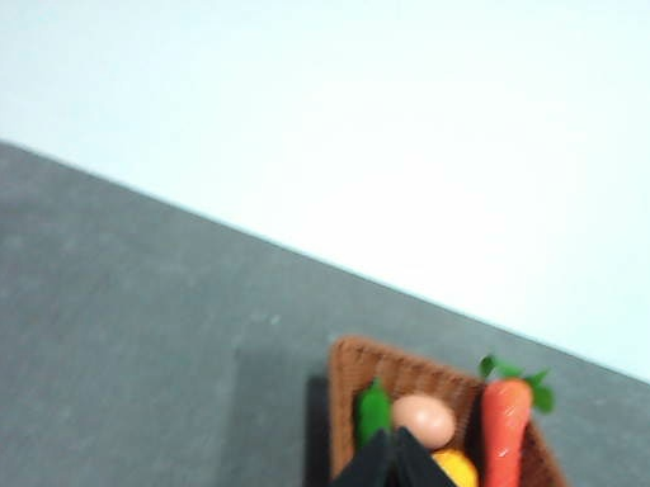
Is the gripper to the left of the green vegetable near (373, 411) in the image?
no

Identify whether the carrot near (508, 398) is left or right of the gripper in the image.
right

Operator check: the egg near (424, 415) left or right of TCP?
right

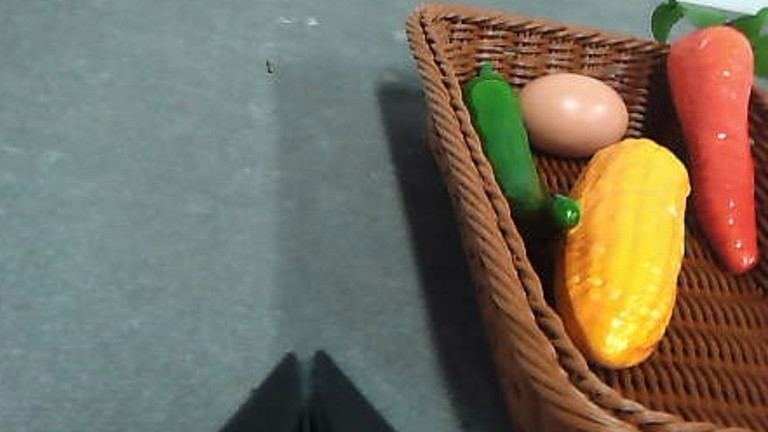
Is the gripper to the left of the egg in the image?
yes

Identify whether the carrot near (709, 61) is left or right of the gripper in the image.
right

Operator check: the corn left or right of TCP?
right

